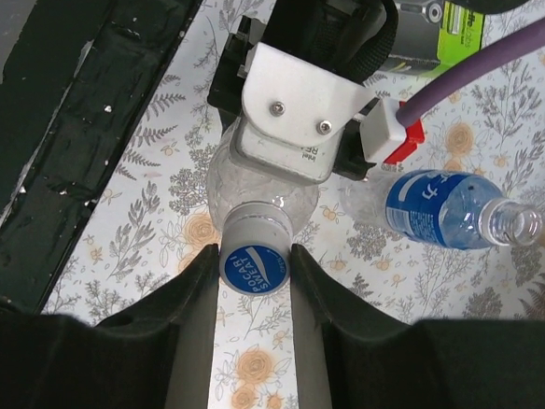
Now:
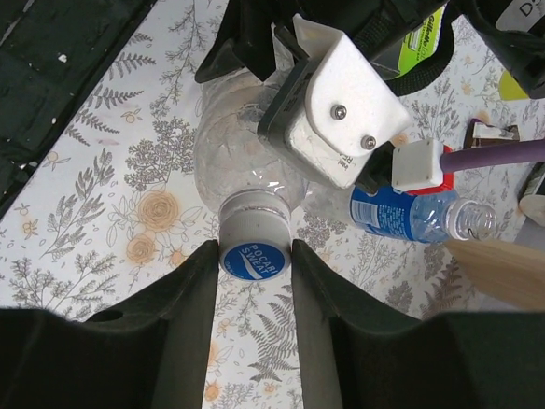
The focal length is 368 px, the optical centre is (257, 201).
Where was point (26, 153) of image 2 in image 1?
[88, 192]
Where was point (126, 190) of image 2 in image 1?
[172, 215]
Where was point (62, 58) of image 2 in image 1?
[108, 108]
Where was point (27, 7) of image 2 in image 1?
[76, 73]
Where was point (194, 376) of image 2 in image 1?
on the gripper
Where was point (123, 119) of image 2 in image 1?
[162, 152]
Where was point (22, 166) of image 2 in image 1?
[86, 203]
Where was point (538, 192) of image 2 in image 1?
out of view
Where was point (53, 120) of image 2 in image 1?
[106, 162]
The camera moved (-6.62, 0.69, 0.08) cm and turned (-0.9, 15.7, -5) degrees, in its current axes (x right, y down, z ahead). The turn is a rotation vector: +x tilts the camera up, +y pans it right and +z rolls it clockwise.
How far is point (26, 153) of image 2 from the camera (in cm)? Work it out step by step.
Match in image 1: (88, 192)
Lens distortion: small
With the camera's turn undone = (88, 192) rotated by (0.9, -15.7, 5) degrees = (-54, 161)
Parallax in x = -54 − 26 = -80 px
Pixels from centre = -54 − 257 = -311 px
Depth = (focal length × move right − pixels from centre × move ahead) / parallax = (368 × (-6.62) − (-311) × 0.08) / (-80) = (-2436.16 − (-24.88)) / (-80) = -2411.28 / (-80) = 30.1 cm
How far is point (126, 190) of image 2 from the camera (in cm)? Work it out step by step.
Match in image 1: (172, 215)
Lens distortion: small
With the camera's turn undone = (172, 215) rotated by (0.9, -15.7, 5) degrees = (55, 197)
Parallax in x = 55 − 126 = -71 px
Pixels from centre = 55 − 257 = -202 px
Depth = (focal length × move right − pixels from centre × move ahead) / parallax = (368 × (-6.62) − (-202) × 0.08) / (-71) = (-2436.16 − (-16.16)) / (-71) = -2420 / (-71) = 34.1 cm
